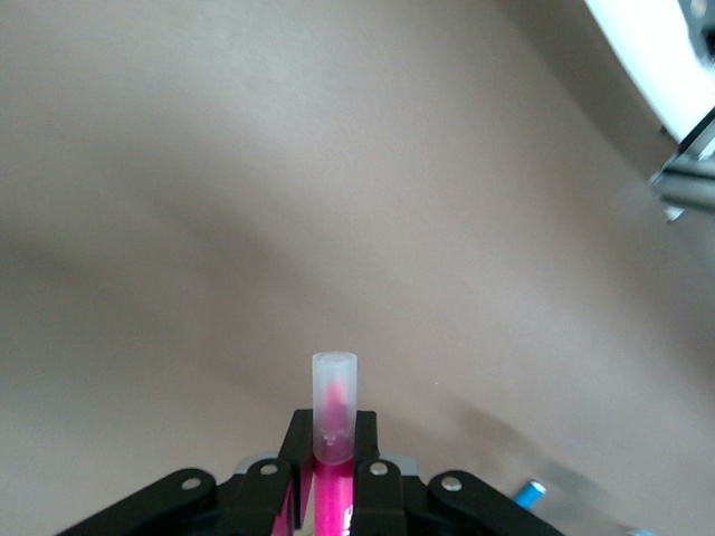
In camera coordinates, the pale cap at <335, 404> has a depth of 14.7 centimetres.
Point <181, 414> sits 40.7 centimetres from the camera.
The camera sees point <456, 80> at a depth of 35.6 centimetres.
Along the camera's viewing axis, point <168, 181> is 33.0 centimetres out.
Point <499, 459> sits 54.0 centimetres from the camera.
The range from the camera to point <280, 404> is 43.0 centimetres.
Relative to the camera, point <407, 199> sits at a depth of 38.4 centimetres.
